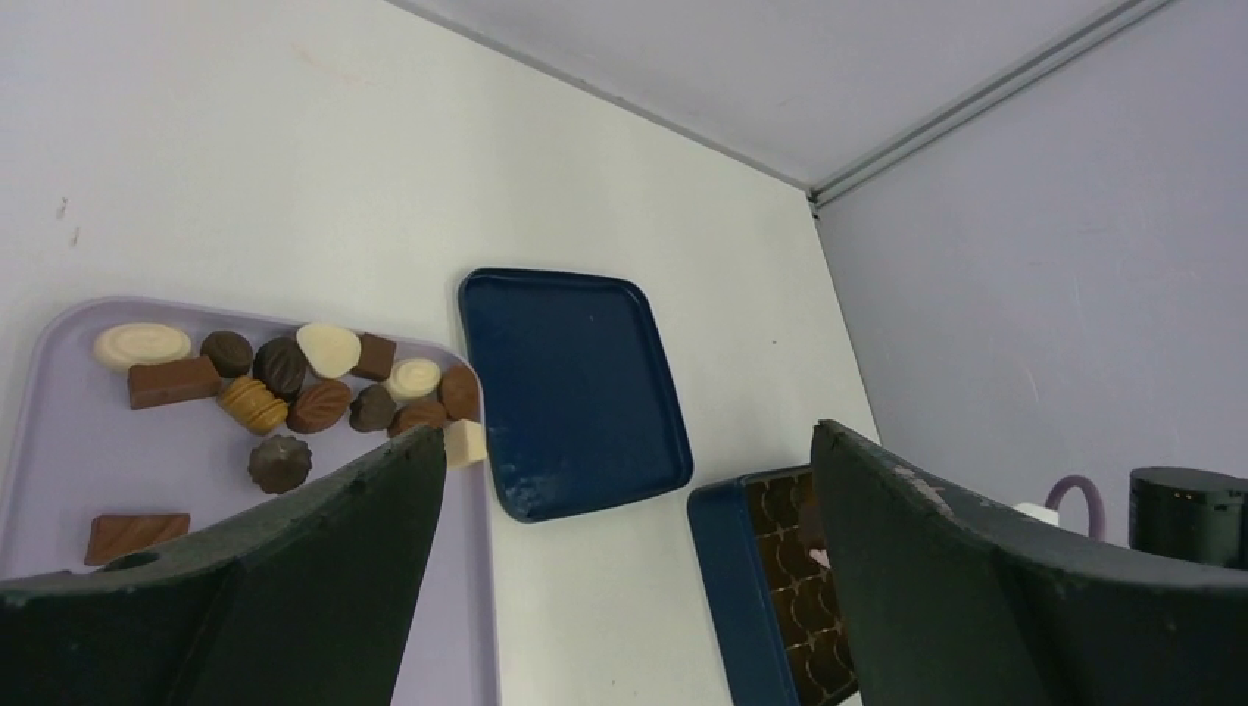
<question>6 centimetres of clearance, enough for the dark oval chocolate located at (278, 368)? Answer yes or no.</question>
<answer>yes</answer>
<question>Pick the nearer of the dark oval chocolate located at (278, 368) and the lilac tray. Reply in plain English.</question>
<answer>The lilac tray is the nearer one.</answer>
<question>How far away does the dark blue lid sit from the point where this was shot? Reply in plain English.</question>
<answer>The camera is 48.0 centimetres from the dark blue lid.</answer>
